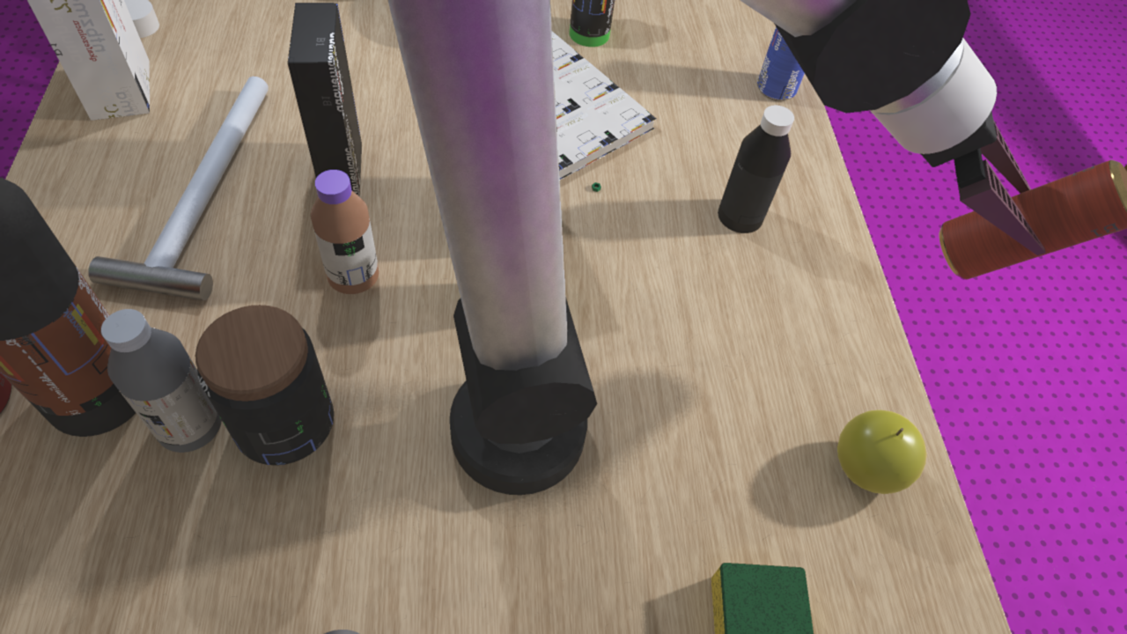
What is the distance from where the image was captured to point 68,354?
2.031 ft

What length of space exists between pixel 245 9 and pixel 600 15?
0.466m

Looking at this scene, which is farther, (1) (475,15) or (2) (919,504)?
(2) (919,504)

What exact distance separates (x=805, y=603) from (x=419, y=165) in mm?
608

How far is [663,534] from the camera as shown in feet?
2.280

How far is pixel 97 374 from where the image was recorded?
0.656 meters

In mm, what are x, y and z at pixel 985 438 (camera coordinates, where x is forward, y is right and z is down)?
(1651, 867, 251)

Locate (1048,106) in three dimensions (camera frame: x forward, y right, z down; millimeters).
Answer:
(2282, 1377, -596)

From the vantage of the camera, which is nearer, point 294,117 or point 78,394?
point 78,394

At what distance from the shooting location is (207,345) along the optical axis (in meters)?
0.619

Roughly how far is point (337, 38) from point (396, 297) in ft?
0.837

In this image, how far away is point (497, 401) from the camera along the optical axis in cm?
57.1

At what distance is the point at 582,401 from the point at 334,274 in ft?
1.053

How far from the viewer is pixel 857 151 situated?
211.3 centimetres

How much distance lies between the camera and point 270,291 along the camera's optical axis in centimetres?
80.7

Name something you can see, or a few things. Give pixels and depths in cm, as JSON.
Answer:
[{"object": "hammer", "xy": [186, 215], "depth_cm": 82.3}]

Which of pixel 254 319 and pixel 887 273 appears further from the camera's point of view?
pixel 887 273

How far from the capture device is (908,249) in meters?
1.931
